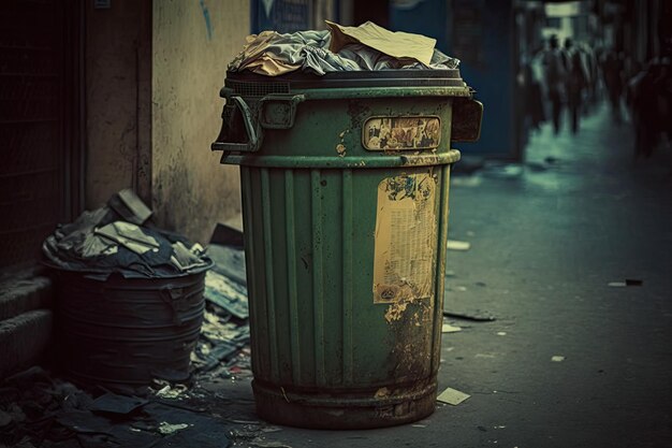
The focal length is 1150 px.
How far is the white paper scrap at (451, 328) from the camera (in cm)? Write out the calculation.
Edges: (442, 327), (461, 330)
Physical size ≈ 11.4 cm
Size in the image = √((461 − 442)² + (330 − 327)²) = 19 px
Depth = focal length × physical size / size in the image = 1150 × 11.4 / 19 = 690.0 cm
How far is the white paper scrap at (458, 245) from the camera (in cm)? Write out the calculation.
Edges: (446, 244), (470, 247)
Physical size ≈ 20.1 cm
Size in the image = √((470 − 446)² + (247 − 244)²) = 24 px
Depth = focal length × physical size / size in the image = 1150 × 20.1 / 24 = 963.1 cm
